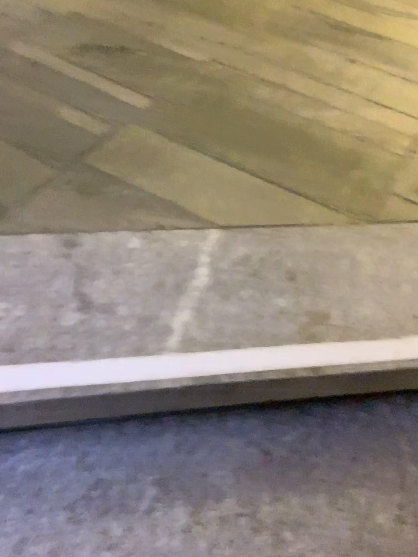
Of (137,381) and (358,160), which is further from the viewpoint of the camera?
(358,160)

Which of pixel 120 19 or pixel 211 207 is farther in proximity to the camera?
pixel 120 19

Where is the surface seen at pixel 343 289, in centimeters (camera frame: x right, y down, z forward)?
(25, 2, 120)

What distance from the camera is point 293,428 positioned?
1154 millimetres

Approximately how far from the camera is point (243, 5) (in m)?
2.09

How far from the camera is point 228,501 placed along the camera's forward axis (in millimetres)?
1041

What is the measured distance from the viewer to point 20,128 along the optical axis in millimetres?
1404

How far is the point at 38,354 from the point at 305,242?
1.90 ft

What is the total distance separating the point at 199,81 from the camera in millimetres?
1676

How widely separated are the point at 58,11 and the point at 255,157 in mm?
865

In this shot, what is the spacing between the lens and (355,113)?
5.48 feet

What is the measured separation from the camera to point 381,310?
1.18 metres

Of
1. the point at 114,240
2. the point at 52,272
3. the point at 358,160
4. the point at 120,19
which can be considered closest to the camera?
the point at 52,272

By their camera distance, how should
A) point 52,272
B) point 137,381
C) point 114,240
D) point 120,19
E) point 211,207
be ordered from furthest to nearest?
point 120,19, point 211,207, point 114,240, point 52,272, point 137,381

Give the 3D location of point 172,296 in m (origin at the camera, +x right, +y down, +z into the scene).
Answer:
(-0.06, 0.03, 1.12)

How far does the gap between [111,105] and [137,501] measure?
0.94 meters

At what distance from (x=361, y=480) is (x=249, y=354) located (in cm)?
29

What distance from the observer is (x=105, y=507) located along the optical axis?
1.00m

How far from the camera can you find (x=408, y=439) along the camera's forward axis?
3.85ft

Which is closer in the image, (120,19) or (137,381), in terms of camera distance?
(137,381)

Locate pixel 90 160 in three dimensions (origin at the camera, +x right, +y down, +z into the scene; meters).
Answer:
(-0.26, -0.26, 1.36)

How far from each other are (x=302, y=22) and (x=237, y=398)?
1.46m

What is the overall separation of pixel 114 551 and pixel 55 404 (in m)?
0.23
